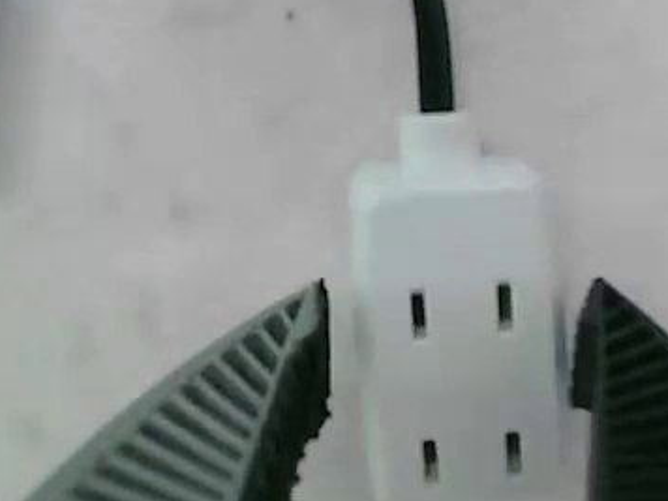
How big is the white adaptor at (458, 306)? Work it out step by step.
Physical size ≈ 5.5 cm
Opposite edges: (444, 115), (473, 499)
Apparent size = √((473 − 444)² + (499 − 115)²) = 385 px
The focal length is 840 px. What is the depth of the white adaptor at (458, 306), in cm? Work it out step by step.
Depth = focal length × physical size / apparent size = 840 × 5.5 / 385 = 12.0 cm
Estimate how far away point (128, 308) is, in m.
0.149
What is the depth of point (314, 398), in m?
0.115
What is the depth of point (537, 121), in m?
0.131
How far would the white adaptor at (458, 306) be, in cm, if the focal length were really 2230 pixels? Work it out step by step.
Depth = focal length × physical size / apparent size = 2230 × 5.5 / 385 = 31.9 cm
